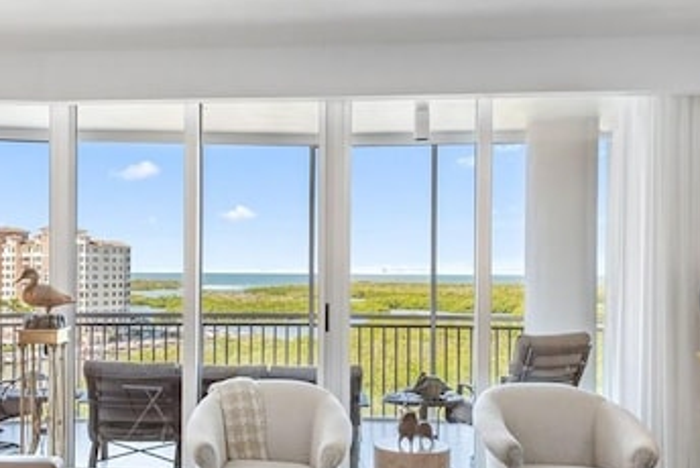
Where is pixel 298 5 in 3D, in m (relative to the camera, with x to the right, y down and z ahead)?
(-0.26, -1.12, 3.76)

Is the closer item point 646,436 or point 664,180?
point 646,436

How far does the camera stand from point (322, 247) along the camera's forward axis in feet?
15.8

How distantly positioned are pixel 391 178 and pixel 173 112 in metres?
1.46

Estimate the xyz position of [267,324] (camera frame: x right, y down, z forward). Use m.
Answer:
(-0.54, 0.58, 4.86)

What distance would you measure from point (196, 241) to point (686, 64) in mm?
3011

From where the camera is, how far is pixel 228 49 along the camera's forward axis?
4459 mm

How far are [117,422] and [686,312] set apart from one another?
11.4ft

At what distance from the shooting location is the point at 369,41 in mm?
4386

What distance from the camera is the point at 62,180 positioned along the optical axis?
480 centimetres

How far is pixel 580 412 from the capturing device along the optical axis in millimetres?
4197

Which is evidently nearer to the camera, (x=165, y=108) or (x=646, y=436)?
(x=646, y=436)

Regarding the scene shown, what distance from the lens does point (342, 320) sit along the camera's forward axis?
4.80 metres

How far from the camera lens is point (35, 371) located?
4554 millimetres

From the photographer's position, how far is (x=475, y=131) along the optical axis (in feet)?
15.9

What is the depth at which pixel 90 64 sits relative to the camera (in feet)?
14.6

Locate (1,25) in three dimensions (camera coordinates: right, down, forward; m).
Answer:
(-1.86, -1.11, 3.94)

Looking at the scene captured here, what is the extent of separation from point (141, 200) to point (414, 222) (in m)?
1.76

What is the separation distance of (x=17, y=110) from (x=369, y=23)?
7.76ft

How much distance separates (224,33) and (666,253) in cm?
277
